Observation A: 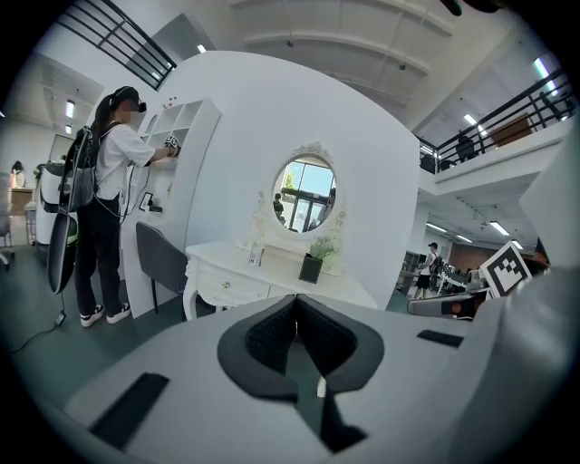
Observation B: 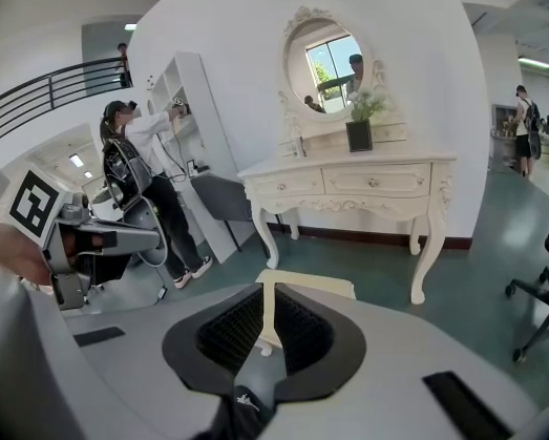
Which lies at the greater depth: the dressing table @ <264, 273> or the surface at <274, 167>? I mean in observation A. The surface at <274, 167>
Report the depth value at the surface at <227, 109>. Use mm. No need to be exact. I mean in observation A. 1016 mm
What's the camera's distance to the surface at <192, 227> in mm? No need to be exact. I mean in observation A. 1089 mm
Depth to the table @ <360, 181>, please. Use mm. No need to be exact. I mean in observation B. 535 mm
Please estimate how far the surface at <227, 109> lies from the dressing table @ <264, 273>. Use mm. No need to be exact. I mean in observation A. 1529 mm
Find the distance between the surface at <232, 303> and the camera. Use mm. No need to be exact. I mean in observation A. 597 mm
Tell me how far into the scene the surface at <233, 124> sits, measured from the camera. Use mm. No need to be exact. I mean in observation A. 1007 mm
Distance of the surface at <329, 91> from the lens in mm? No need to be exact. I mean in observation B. 716 mm
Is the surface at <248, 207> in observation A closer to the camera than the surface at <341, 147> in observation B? No
